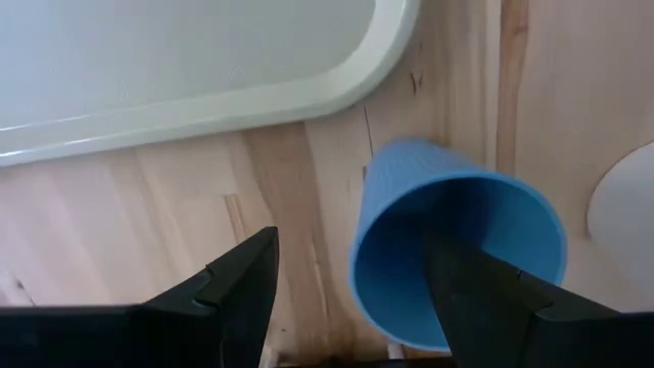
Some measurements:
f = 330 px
The axial distance from the jaws to the cup seen at (516,226) is 34 millimeters.
From the hand's current position, the cup seen at (516,226) is to the right.
